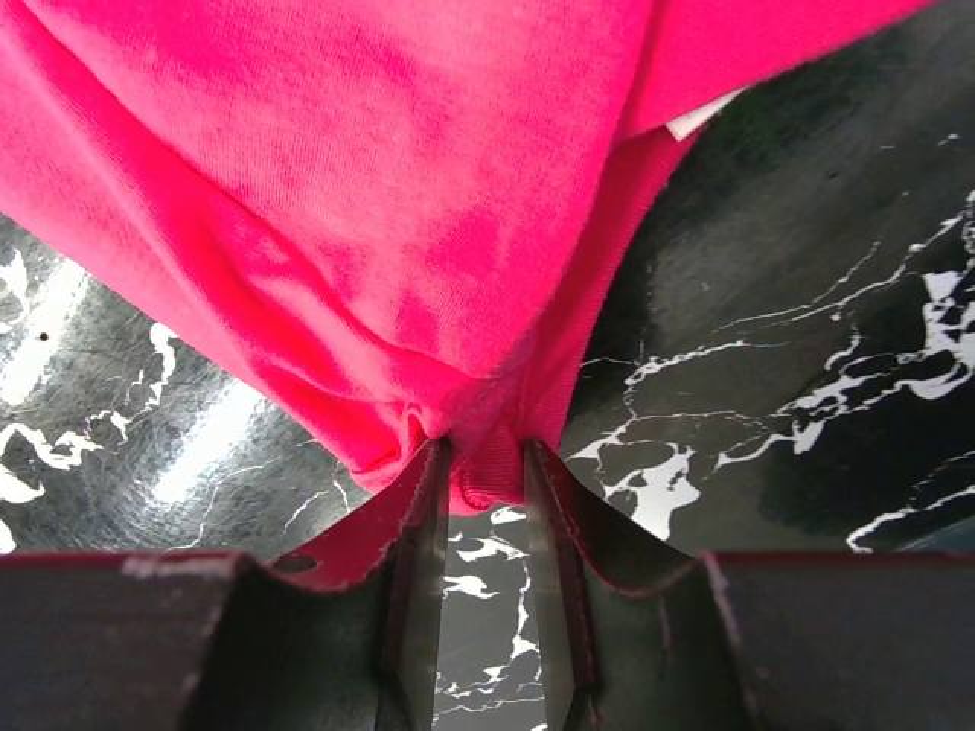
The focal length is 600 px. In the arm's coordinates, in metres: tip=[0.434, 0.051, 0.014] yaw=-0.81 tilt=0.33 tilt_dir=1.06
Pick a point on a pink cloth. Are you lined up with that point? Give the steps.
Pink cloth: pixel (377, 201)
Where the gripper would land: (486, 449)
Error right in the picture ≈ -0.019 m
Error up in the picture ≈ 0.063 m
Picture right, in the arm's axes = (cos(yaw), sin(yaw)) = (cos(-0.81), sin(-0.81)) = (0.689, -0.724)
Picture up, in the arm's axes = (-sin(yaw), cos(yaw)) = (0.724, 0.689)
Move = error right × picture right + error up × picture up = -0.019 × (0.689, -0.724) + 0.063 × (0.724, 0.689) = (0.033, 0.057) m
Target = tip + move = (0.434, 0.051) + (0.033, 0.057) = (0.467, 0.108) m
Length of the move = √(0.033² + 0.057²) = 0.066 m
Lined up (within 0.02 m)? 0.066 ≥ 0.02, so no
